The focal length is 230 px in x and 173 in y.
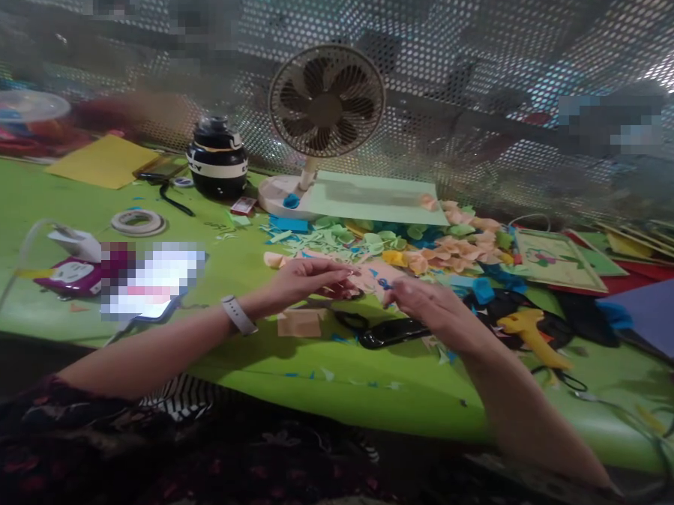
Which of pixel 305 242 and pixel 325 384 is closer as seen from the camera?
pixel 325 384

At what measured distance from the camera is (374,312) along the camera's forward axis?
378 mm

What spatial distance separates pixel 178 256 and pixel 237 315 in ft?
0.677

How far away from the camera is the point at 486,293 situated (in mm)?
453

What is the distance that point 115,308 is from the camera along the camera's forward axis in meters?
0.249

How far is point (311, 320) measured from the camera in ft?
1.099

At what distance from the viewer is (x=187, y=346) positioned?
0.220 meters

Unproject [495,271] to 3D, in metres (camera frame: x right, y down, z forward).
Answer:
(0.327, 0.055, 0.536)

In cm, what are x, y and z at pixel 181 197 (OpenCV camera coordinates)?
(-33.0, -15.3, 46.2)

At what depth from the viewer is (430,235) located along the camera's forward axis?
542mm

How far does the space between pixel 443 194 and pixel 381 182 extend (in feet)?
0.536

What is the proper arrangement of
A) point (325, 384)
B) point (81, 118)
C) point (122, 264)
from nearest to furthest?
point (325, 384), point (122, 264), point (81, 118)

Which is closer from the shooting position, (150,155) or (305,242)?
(305,242)

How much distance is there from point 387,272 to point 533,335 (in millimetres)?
253

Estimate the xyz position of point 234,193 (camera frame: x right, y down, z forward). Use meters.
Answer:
(-0.224, -0.171, 0.491)

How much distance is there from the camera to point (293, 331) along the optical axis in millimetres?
313

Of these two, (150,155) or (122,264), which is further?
(150,155)

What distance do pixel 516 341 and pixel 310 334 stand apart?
35.5 cm

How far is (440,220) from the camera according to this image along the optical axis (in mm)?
527

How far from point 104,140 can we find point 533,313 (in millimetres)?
1008

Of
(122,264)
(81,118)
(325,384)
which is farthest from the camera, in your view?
(81,118)

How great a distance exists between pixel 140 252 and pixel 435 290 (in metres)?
0.452

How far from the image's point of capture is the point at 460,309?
22.9cm
